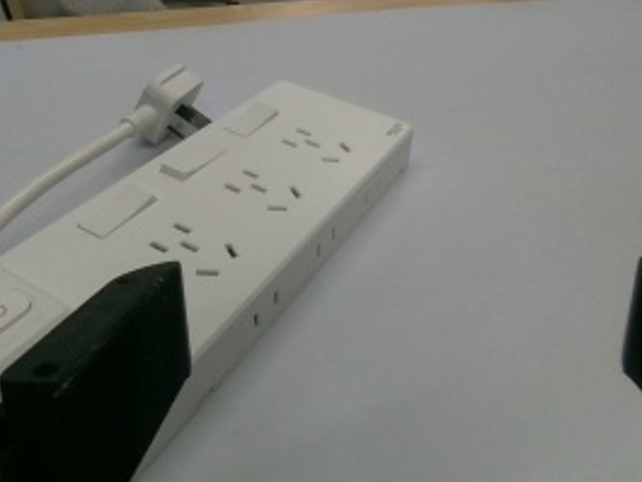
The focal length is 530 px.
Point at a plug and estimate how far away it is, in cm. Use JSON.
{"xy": [168, 93], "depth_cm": 26.2}
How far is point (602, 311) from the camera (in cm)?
22.5
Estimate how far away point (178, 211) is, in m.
0.21
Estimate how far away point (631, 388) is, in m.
0.20
